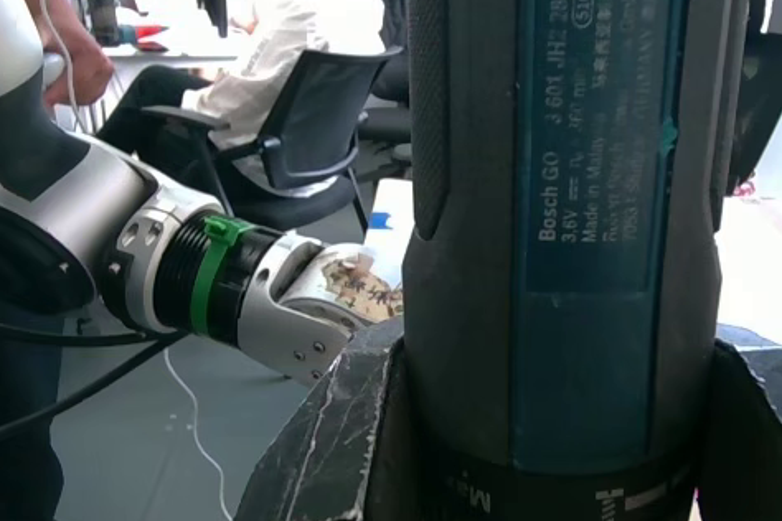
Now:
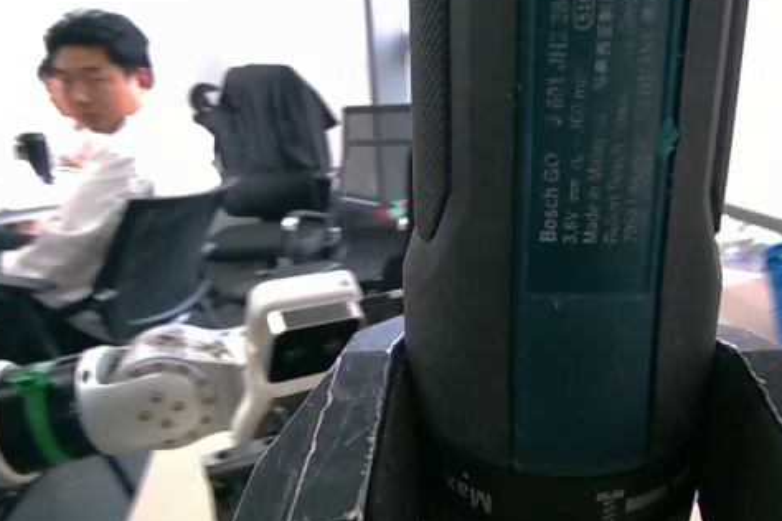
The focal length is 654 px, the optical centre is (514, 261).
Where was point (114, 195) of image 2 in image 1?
[292, 47]
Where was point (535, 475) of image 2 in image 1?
on the gripper
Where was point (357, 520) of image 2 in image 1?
on the gripper
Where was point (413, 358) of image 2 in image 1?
on the gripper
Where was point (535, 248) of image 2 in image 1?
moved
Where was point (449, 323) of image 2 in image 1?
on the gripper
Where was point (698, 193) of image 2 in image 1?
on the gripper
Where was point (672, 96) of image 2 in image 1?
on the gripper
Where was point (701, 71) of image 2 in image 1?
on the gripper
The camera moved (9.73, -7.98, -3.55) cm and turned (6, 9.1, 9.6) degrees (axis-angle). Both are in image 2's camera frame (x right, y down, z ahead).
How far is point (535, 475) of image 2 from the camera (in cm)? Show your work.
In image 1: it moves with the camera, so can't triangulate
Depth by eye ≈ 7.1 cm
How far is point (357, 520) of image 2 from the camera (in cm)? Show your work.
In image 1: it moves with the camera, so can't triangulate
Depth by eye ≈ 5.7 cm
